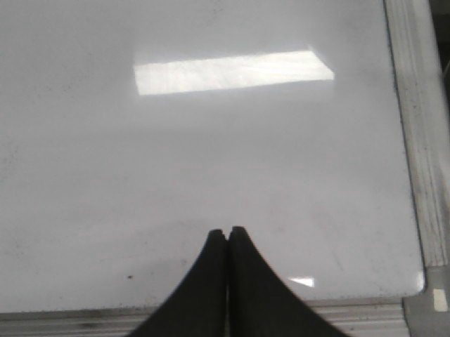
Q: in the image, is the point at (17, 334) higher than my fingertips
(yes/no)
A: No
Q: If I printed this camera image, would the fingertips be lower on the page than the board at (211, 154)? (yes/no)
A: Yes
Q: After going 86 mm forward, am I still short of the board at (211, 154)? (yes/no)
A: No
